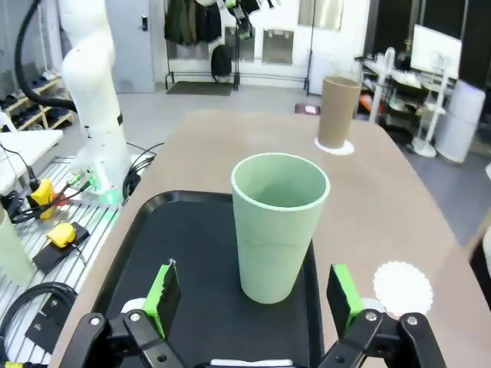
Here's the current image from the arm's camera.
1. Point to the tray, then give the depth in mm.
(x=185, y=253), 369 mm
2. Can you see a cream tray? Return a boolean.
false
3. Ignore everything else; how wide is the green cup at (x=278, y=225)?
75 mm or so.
